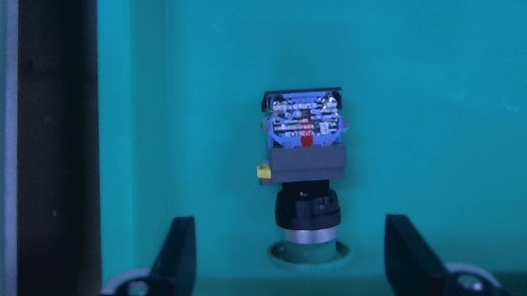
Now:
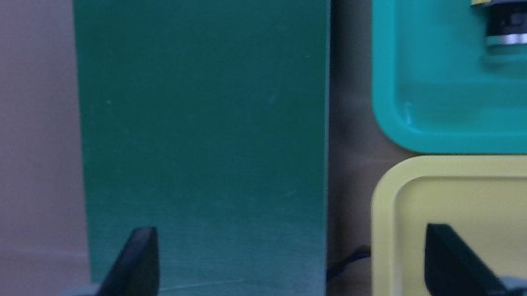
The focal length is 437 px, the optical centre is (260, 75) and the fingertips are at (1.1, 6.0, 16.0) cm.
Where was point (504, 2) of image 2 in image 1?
[291, 181]
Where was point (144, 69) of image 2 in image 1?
out of view
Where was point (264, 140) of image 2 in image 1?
out of view
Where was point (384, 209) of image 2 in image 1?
out of view
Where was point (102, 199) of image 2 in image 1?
out of view
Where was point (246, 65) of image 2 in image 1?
out of view
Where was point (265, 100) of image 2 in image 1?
out of view
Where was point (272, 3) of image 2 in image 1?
out of view
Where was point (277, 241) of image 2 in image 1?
out of view
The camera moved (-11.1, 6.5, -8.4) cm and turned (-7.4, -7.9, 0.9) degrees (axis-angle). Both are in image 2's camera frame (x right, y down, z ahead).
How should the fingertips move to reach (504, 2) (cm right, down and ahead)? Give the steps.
Same point in image 1: (291, 181)
Lens distortion: small
With the camera's turn undone = (291, 181) rotated by (7.4, 7.9, -0.9) degrees = (352, 123)
Parallax in x = 352 − 504 = -152 px
Pixels from centre = 352 − 260 = 92 px
Depth = (focal length × move right − pixels from centre × move ahead) / parallax = (437 × (-11.1) − 92 × (-8.4)) / (-152) = (-4850.7 − (-772.8)) / (-152) = -4077.9 / (-152) = 26.8 cm
Right of the camera = (x − centre x) × depth / focal length = (504 − 260) × 26.8 / 437 = 15.0 cm
Down from the camera = (y − centre y) × depth / focal length = (2 − 75) × 26.8 / 437 = -4.5 cm
Offset = (right, down, depth) − fingertips = (15.0, -4.5, 26.8) − (1.1, 6.0, 16.0) = (13.9, -10.5, 10.8) cm
Would closing now pinch that exact spot? no
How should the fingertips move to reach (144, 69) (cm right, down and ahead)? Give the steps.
Same point in image 1: out of view, so can't triangulate
Estimated depth ≈ 25.5 cm
Right of the camera = (x − centre x) × depth / focal length = (144 − 260) × 25.5 / 437 = -6.8 cm
Down from the camera = (y − centre y) × depth / focal length = (69 − 75) × 25.5 / 437 = -0.4 cm
Offset = (right, down, depth) − fingertips = (-6.8, -0.4, 25.5) − (1.1, 6.0, 16.0) = (-7.9, -6.4, 9.5) cm
Would closing now pinch that exact spot? no
